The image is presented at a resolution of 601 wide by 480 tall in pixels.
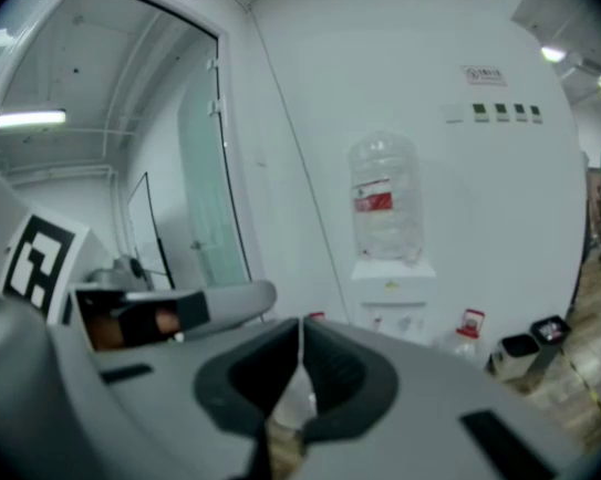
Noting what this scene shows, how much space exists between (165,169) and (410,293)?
90.12 inches

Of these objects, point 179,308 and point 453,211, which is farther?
point 453,211

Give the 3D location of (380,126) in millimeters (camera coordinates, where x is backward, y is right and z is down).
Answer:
(-625, 361, -512)

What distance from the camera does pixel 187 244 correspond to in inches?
56.03

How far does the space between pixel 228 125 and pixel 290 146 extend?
1.092ft

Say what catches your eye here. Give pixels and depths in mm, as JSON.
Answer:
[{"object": "dispenser", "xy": [394, 292], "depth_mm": 503}]

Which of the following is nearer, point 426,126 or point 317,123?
point 426,126

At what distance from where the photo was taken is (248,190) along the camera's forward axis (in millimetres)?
769

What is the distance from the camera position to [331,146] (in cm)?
73.7

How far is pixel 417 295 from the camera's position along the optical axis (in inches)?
18.49

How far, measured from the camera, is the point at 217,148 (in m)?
0.69

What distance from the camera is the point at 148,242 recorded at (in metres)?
1.22

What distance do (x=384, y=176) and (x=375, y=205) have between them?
3.79 inches

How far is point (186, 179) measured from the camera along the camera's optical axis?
1.16 m

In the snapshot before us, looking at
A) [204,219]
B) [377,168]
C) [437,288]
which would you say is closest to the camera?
[377,168]

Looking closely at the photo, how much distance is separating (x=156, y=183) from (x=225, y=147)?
1749 millimetres

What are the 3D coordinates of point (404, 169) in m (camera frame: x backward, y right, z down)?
(-0.447, 0.324, -0.218)

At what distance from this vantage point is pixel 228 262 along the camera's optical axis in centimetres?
85.5
